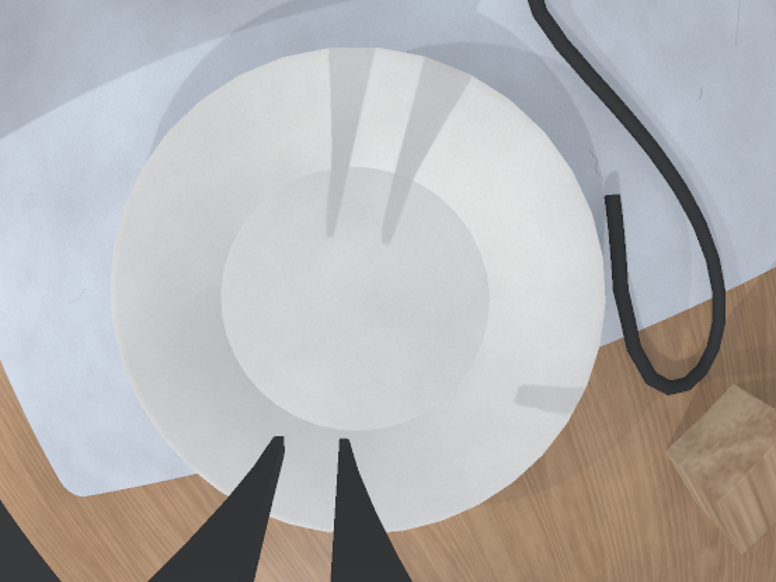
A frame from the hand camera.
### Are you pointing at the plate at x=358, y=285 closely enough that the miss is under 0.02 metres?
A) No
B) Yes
A) No

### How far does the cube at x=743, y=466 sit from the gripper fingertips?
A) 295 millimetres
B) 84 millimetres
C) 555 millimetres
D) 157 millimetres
D) 157 millimetres

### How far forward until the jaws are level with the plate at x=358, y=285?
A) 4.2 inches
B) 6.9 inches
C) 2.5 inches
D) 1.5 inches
D) 1.5 inches

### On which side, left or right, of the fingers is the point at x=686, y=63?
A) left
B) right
B) right

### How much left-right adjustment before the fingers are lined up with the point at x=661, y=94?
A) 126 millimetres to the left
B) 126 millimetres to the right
B) 126 millimetres to the right

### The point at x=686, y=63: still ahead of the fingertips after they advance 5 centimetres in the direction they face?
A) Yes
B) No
B) No

